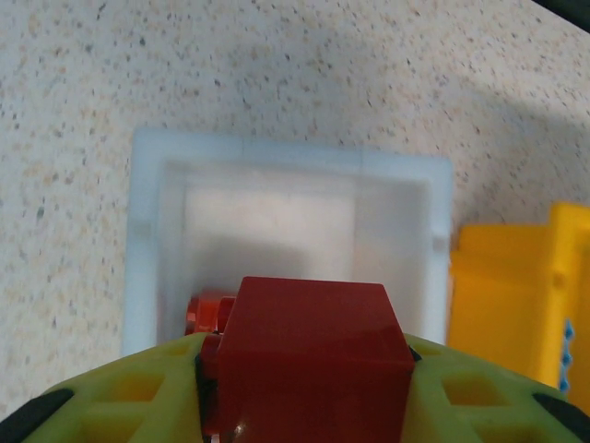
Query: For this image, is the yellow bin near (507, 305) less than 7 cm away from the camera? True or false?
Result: False.
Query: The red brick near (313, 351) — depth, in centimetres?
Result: 7.0 cm.
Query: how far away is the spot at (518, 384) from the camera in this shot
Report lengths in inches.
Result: 2.5 in.
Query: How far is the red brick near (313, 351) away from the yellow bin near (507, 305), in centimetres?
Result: 15.7 cm.
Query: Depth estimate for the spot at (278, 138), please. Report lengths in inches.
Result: 8.2 in.
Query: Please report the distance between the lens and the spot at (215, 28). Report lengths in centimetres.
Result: 20.3 cm.
